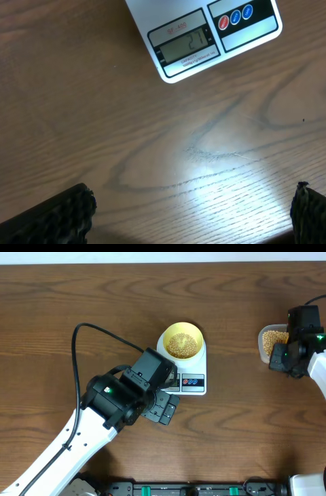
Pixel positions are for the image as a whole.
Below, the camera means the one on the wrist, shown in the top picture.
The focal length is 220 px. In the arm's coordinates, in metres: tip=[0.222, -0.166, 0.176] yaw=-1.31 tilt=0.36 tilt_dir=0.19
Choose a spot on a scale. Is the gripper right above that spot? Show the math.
Scale: at (200, 34)
Spot straight below the gripper: (190, 135)
Offset right in the picture ~ 0.010 m
Offset up in the picture ~ 0.117 m
Picture right, in the arm's axes = (cos(yaw), sin(yaw)) = (cos(-1.31), sin(-1.31)) = (0.258, -0.966)
Picture up, in the arm's axes = (-sin(yaw), cos(yaw)) = (0.966, 0.258)
Move = offset right * picture right + offset up * picture up = 0.010 * (0.258, -0.966) + 0.117 * (0.966, 0.258) = (0.116, 0.021) m
Goal = tip + move = (0.222, -0.166) + (0.116, 0.021) = (0.338, -0.145) m
Distance to move = sqrt(0.116**2 + 0.021**2) = 0.118 m
Lined up (within 0.02 m)? 0.118 >= 0.02, so no
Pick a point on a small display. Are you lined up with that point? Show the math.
Small display: at (183, 49)
Spot straight below the gripper: (190, 135)
Offset right in the picture ~ -0.009 m
Offset up in the picture ~ 0.101 m
Picture right, in the arm's axes = (cos(yaw), sin(yaw)) = (cos(-1.31), sin(-1.31)) = (0.258, -0.966)
Picture up, in the arm's axes = (-sin(yaw), cos(yaw)) = (0.966, 0.258)
Move = offset right * picture right + offset up * picture up = -0.009 * (0.258, -0.966) + 0.101 * (0.966, 0.258) = (0.095, 0.035) m
Goal = tip + move = (0.222, -0.166) + (0.095, 0.035) = (0.317, -0.131) m
Distance to move = sqrt(0.095**2 + 0.035**2) = 0.101 m
Lined up (within 0.02 m)? 0.101 >= 0.02, so no
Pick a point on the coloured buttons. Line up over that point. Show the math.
Coloured buttons: at (236, 17)
Spot straight below the gripper: (190, 135)
Offset right in the picture ~ 0.049 m
Offset up in the picture ~ 0.136 m
Picture right, in the arm's axes = (cos(yaw), sin(yaw)) = (cos(-1.31), sin(-1.31)) = (0.258, -0.966)
Picture up, in the arm's axes = (-sin(yaw), cos(yaw)) = (0.966, 0.258)
Move = offset right * picture right + offset up * picture up = 0.049 * (0.258, -0.966) + 0.136 * (0.966, 0.258) = (0.144, -0.012) m
Goal = tip + move = (0.222, -0.166) + (0.144, -0.012) = (0.366, -0.178) m
Distance to move = sqrt(0.144**2 + (-0.012)**2) = 0.144 m
Already lined up (within 0.02 m)? 0.144 >= 0.02, so no
